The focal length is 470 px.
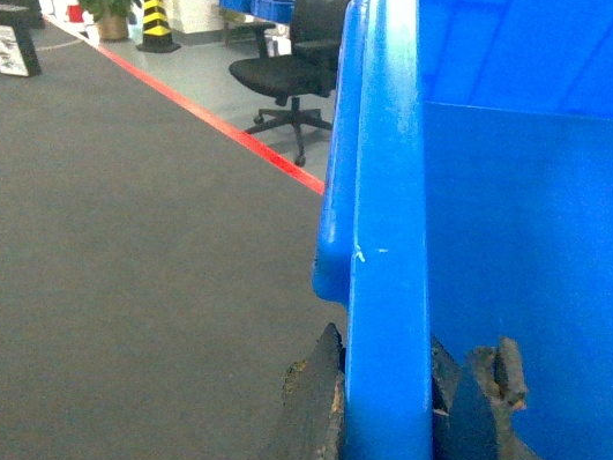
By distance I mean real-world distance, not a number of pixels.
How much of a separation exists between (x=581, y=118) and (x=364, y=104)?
269 mm

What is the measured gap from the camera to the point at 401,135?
104 millimetres

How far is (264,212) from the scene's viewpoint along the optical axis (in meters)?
0.65

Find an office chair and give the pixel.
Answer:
(303, 44)

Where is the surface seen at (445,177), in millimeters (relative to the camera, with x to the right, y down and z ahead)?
(88, -33, 291)

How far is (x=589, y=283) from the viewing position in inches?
10.18

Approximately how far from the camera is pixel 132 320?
1.546 ft

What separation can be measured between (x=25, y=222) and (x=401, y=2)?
0.61 m

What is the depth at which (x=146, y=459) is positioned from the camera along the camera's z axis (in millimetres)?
353

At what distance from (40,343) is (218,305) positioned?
16.3 cm

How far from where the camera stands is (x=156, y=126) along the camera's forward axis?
88.1 centimetres

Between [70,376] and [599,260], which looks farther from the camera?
[70,376]

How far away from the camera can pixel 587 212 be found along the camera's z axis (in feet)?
0.92

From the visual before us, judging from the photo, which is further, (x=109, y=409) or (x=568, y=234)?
(x=109, y=409)

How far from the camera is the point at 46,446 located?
35.8 cm

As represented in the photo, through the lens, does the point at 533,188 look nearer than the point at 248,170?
Yes

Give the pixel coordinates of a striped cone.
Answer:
[157,16]

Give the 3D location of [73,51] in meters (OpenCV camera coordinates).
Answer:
(-0.579, -0.445, 1.198)

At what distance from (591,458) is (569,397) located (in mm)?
29
